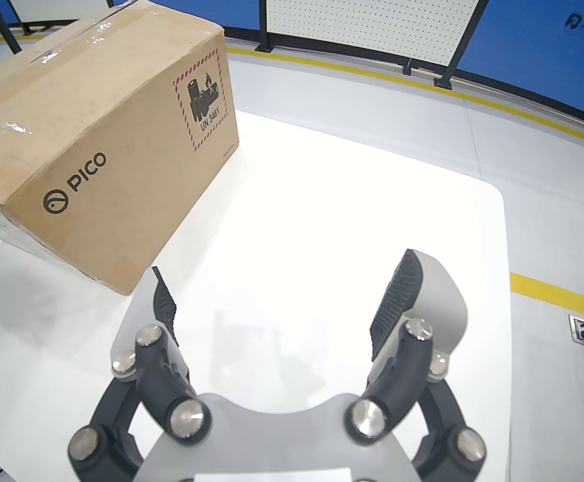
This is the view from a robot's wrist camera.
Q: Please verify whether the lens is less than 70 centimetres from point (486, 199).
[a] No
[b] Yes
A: [b]
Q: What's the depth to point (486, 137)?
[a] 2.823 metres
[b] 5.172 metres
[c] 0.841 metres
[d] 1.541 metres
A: [d]
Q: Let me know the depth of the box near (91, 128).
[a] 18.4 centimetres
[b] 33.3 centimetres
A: [a]
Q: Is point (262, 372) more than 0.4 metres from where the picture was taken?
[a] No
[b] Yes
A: [a]
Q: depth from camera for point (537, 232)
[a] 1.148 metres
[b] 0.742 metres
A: [a]
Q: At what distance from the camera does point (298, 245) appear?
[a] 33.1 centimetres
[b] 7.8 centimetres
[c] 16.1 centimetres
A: [a]
